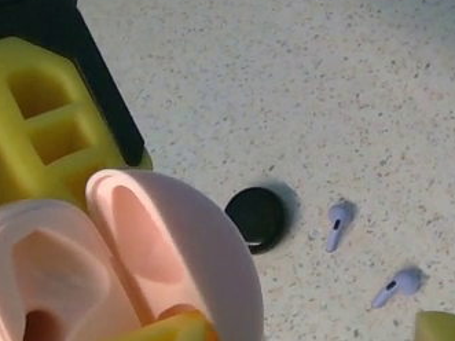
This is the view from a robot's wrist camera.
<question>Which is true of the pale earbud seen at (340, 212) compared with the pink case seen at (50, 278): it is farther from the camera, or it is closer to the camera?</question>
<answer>Farther</answer>
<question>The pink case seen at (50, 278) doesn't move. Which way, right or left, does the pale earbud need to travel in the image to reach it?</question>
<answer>Left</answer>
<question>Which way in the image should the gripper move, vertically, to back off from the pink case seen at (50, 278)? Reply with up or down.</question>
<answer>Down</answer>
